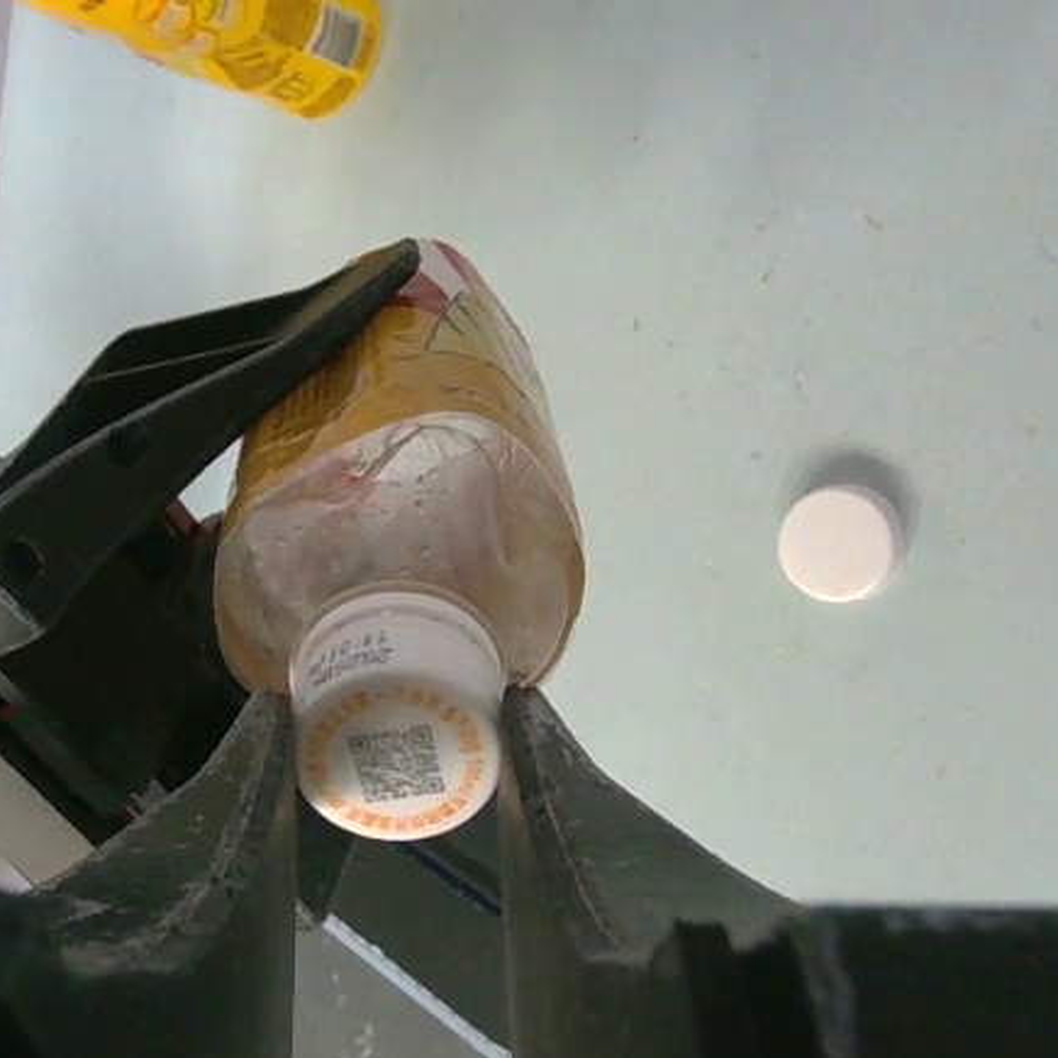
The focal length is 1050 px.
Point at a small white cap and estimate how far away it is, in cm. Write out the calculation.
Position in the image: (842, 530)
Endpoints: (778, 543), (903, 543)
Size in pixels = 903 - 778 = 125 px
True size ≈ 3.9 cm
Distance from the camera = focal length * true size / size in pixels = 1050 * 3.9 / 125 = 32.8 cm
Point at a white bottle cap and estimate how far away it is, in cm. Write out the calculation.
Position in the image: (396, 664)
Endpoints: (397, 593), (397, 839)
Size in pixels = 839 - 593 = 246 px
True size ≈ 3.4 cm
Distance from the camera = focal length * true size / size in pixels = 1050 * 3.4 / 246 = 14.5 cm
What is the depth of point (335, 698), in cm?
13.6
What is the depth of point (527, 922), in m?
0.094
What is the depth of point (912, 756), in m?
0.352
